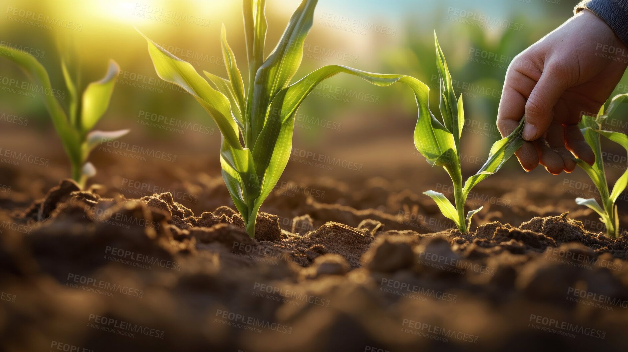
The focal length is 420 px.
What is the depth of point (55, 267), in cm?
22.7
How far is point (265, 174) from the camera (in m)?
0.350
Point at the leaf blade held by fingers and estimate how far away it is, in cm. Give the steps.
Position in the image: (497, 157)
Endpoints: (464, 194), (525, 119)
Span in the image = √((525 − 464)² + (194 − 119)²) = 97 px
Physical span ≈ 8.6 cm
Depth = focal length × physical span / span in the image = 420 × 8.6 / 97 = 37.2 cm
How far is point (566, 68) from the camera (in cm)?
36.1
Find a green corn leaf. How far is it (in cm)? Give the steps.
Position in the image: (294, 97)
Endpoints: (258, 139), (426, 99)
Span in the image = √((426 − 258)² + (139 − 99)²) = 173 px
Physical span ≈ 14.2 cm
Depth = focal length × physical span / span in the image = 420 × 14.2 / 173 = 34.5 cm
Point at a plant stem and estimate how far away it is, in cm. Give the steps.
Position in the image: (458, 194)
Endpoints: (453, 162), (464, 233)
Span in the image = √((464 − 453)² + (233 − 162)²) = 72 px
Physical span ≈ 6.3 cm
Depth = focal length × physical span / span in the image = 420 × 6.3 / 72 = 36.8 cm
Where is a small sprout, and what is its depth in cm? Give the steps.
Position in the image: (448, 147)
Endpoints: (435, 34), (467, 230)
Span in the image = √((467 − 435)² + (230 − 34)²) = 199 px
Physical span ≈ 17.7 cm
Depth = focal length × physical span / span in the image = 420 × 17.7 / 199 = 37.4 cm
